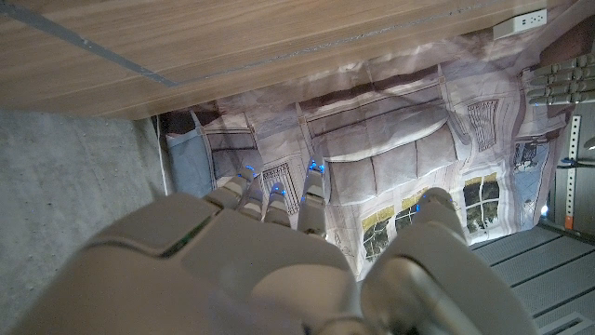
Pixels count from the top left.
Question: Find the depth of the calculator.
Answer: No calculator in view

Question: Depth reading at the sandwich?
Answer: No sandwich in view

Question: What's the distance from my viewpoint to the white power strip?
Answer: ~71.8 cm

Question: From this vantage point, how far off is the spot at (532, 255)?
Answer: ~162.9 cm

